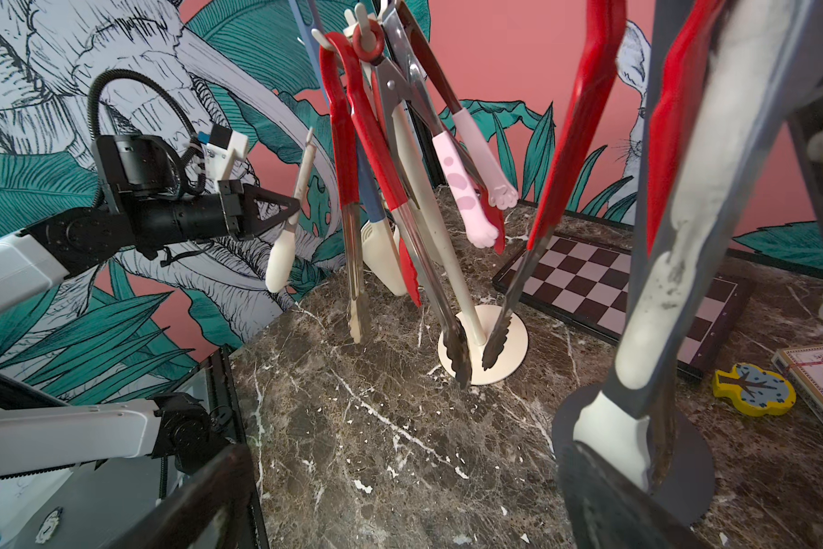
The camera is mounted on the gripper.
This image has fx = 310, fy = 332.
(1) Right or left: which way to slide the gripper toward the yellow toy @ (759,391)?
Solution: right
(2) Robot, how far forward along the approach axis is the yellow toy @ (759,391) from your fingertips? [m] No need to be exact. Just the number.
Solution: 0.17
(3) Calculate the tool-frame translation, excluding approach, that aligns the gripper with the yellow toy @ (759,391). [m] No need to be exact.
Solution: right 0.36, down 0.14
